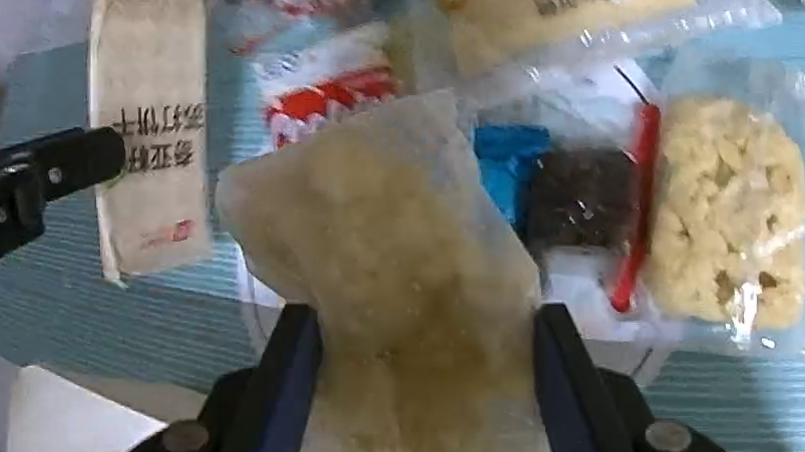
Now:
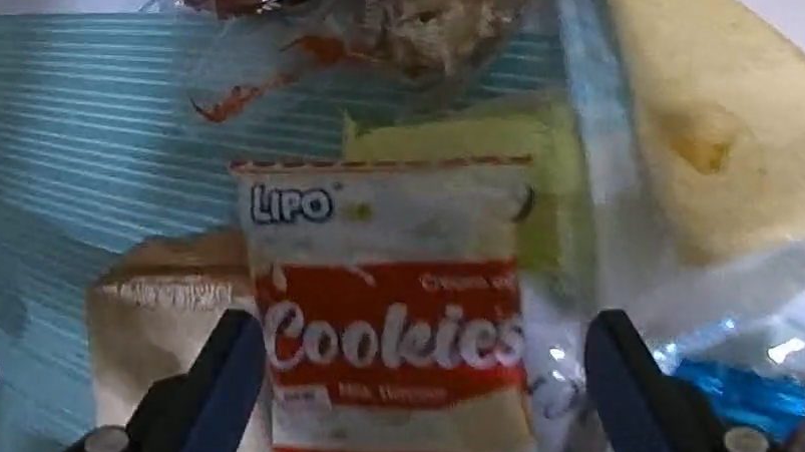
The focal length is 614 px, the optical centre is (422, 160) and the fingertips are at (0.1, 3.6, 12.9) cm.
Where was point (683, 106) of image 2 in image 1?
out of view
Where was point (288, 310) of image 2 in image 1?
[283, 118]
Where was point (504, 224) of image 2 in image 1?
[377, 51]
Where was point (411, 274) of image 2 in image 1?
[338, 84]
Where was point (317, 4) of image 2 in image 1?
out of view
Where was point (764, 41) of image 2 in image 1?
out of view
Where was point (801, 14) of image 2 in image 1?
out of view
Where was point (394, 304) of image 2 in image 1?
[331, 101]
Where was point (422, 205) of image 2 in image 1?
[338, 51]
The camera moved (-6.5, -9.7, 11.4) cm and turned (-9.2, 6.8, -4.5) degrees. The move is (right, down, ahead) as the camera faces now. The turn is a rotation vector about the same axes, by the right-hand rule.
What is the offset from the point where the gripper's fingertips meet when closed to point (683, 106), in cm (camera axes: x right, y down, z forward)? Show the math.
Same point in image 1: out of view, so can't triangulate
Depth ≈ 12.1 cm
Right of the camera ≈ 5.5 cm
Down from the camera ≈ -1.1 cm
From the fingertips = (right, down, depth) - fingertips = (5.5, -1.1, 12.1) - (0.1, 3.6, 12.9) = (5.4, -4.7, -0.8) cm
If I closed now, would that point be between the fingertips? no
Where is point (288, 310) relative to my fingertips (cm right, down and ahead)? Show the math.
Same point in image 1: (283, 118)
Lens distortion: small
With the camera's turn undone = (283, 118) rotated by (9.2, -6.8, 4.5) degrees = (207, -1)
Parallax in y = -1 - 310 = -311 px
Pixels from centre = -1 - 160 = -161 px
Depth = (focal length · move down - pixels from centre · move ahead) / parallax = (614 · (-9.7) - (-161) · 11.4) / (-311) = (-5955.8 - (-1835.4)) / (-311) = -4120.4 / (-311) = 13.2 cm
Right of the camera ≈ -3.0 cm
Down from the camera ≈ 3.4 cm
From the fingertips = (right, down, depth) - fingertips = (-3.0, 3.4, 13.2) - (0.1, 3.6, 12.9) = (-3.1, -0.2, 0.3) cm
If I closed now, would that point be between the fingertips? maybe
